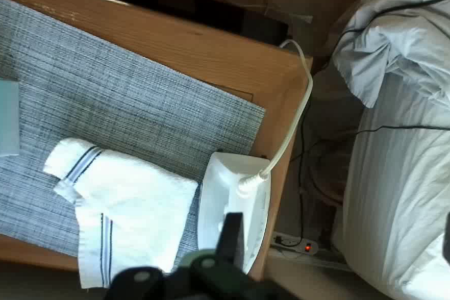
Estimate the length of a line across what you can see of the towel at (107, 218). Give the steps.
True span ~ 22.7 cm
Opposite edges: (86, 288), (127, 154)
Apparent span = sqrt((127 - 86)**2 + (288 - 154)**2) = 140 px
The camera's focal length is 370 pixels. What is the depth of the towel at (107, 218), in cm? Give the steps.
Distance from the camera = focal length * true span / apparent span = 370 * 22.7 / 140 = 60.0 cm
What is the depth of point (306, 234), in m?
1.28
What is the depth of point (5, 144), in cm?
52.4
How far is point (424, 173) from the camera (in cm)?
71.4
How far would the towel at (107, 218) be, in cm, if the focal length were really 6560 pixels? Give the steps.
Distance from the camera = focal length * true span / apparent span = 6560 * 22.7 / 140 = 1063.7 cm
